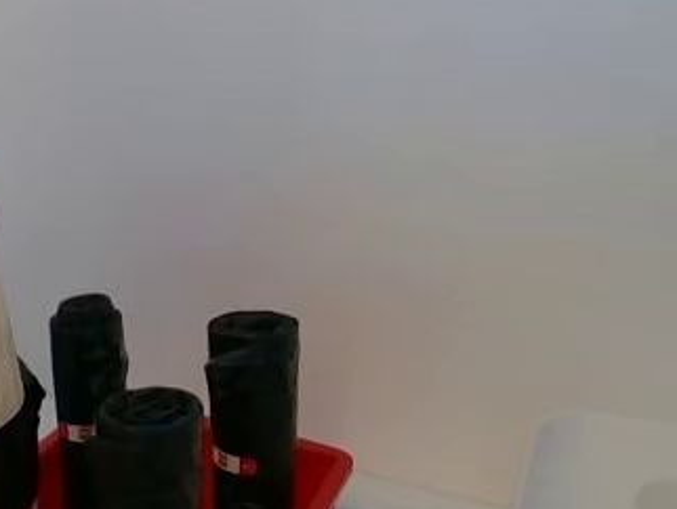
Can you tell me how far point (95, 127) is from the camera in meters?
0.585

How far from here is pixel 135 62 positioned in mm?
563

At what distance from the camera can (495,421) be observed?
56.1 cm

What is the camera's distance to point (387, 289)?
557mm

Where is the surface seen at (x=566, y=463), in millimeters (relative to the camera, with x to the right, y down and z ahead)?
(121, 113, 458)

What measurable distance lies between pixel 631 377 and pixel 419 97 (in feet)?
0.694

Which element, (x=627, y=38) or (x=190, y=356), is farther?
(x=190, y=356)

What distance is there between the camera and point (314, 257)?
0.566 meters

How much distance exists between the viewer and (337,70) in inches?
20.78

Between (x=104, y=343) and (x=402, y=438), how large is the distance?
245 mm

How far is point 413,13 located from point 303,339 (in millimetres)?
222

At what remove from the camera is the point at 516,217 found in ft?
1.711

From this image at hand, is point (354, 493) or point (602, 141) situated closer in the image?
point (602, 141)

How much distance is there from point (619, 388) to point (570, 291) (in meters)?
0.068

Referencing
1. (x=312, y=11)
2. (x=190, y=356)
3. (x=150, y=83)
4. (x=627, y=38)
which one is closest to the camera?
(x=627, y=38)

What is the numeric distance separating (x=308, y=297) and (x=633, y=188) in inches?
8.22

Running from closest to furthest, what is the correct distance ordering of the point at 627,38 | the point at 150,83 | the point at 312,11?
the point at 627,38
the point at 312,11
the point at 150,83

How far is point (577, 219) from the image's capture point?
51.2cm

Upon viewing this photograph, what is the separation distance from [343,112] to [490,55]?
9.1cm

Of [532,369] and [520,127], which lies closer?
[520,127]

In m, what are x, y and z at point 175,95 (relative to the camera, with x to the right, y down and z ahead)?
(-0.110, -0.106, 0.562)

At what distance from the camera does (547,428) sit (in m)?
0.445

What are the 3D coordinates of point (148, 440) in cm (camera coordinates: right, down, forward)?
(-7.4, 7.2, 31.2)
